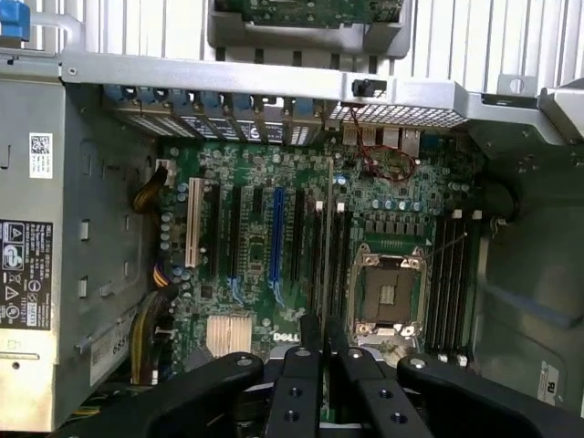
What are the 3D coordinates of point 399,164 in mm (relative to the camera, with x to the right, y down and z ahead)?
(107, -58, 356)

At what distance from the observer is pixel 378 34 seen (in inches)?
13.50

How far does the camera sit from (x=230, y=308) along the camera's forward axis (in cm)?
36.1

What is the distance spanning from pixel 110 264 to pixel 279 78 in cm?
18.9

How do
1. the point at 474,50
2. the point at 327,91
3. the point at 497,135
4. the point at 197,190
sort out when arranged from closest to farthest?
the point at 327,91 < the point at 497,135 < the point at 197,190 < the point at 474,50

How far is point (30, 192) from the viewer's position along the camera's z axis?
207mm

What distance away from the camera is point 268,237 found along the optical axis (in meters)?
0.360

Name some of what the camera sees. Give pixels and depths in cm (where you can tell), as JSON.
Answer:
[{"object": "ram", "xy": [327, 237]}, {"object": "CPU socket", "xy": [388, 293], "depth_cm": 36.6}]

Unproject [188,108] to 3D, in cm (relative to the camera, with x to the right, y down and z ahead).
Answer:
(-7.0, -7.8, 24.3)

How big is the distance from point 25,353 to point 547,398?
36.4 cm

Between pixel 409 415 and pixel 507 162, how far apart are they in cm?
31.3

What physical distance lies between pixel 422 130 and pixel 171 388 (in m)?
0.327

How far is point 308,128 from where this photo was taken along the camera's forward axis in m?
0.269

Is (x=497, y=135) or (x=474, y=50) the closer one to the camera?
(x=497, y=135)

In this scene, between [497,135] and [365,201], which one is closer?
[497,135]

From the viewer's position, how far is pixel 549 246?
277 mm

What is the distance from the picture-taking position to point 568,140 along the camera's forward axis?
229 millimetres

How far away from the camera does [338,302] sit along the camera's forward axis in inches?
14.34
